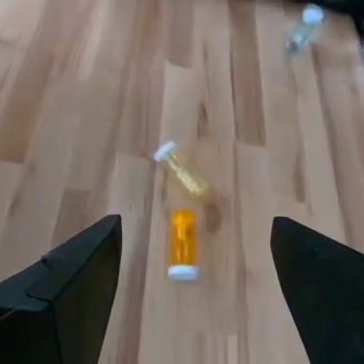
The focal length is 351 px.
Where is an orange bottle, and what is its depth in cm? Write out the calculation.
Location: (180, 243)
Edge pixels: (183, 210), (183, 279)
Size in the image = 279 - 210 = 69 px
True size: about 6.5 cm
Depth = focal length * true size / size in the image = 351 * 6.5 / 69 = 33.1 cm
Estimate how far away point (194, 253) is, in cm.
33.3
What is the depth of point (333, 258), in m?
0.07
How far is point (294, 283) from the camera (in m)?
0.09
